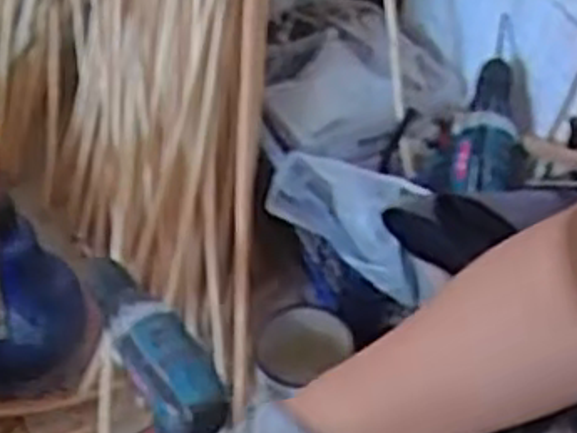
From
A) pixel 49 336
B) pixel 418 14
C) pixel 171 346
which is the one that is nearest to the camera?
pixel 171 346

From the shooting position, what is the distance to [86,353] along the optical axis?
101.3 centimetres

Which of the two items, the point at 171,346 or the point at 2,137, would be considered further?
the point at 2,137

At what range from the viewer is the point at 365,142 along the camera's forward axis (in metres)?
1.089

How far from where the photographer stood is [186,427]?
2.551 ft

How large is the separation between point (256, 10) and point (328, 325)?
0.319 m

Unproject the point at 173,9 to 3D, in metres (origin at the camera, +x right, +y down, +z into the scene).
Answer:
(-0.107, -0.193, 0.953)

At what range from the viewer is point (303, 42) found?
1.169m

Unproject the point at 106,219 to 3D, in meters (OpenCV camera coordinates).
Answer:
(-0.204, 0.004, 1.151)

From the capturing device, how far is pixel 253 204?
1.063 meters

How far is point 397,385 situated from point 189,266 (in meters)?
0.538

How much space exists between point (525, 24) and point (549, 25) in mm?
28

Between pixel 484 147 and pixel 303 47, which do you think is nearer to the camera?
pixel 484 147

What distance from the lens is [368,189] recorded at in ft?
3.094

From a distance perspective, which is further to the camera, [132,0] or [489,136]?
[132,0]

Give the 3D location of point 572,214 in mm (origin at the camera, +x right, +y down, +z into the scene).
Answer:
(139, -1, 513)

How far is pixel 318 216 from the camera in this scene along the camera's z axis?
101.7 centimetres

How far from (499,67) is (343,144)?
0.175 metres

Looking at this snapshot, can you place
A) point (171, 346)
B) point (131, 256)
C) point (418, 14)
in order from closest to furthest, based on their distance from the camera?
point (171, 346), point (131, 256), point (418, 14)

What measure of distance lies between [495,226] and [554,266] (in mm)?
252

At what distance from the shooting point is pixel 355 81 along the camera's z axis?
3.657 ft

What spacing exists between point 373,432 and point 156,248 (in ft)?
1.767

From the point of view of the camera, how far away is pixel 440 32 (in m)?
1.141
